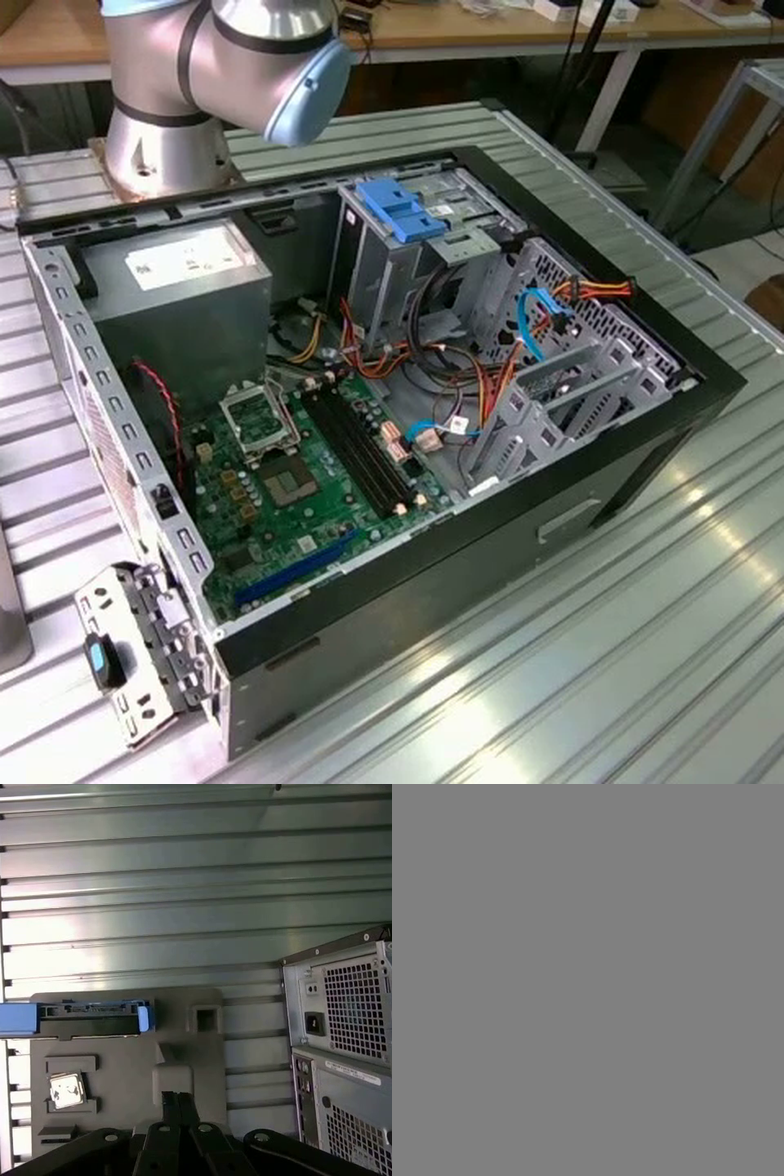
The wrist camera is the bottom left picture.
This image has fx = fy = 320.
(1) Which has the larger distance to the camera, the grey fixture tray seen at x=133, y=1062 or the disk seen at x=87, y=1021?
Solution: The grey fixture tray is further away.
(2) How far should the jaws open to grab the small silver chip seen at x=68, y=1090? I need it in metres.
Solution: Looks like 0.037 metres.
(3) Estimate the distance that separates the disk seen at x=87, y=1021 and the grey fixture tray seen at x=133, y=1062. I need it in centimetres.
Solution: Straight line: 16.0 centimetres.
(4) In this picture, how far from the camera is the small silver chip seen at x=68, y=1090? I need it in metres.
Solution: I'd say 0.345 metres.
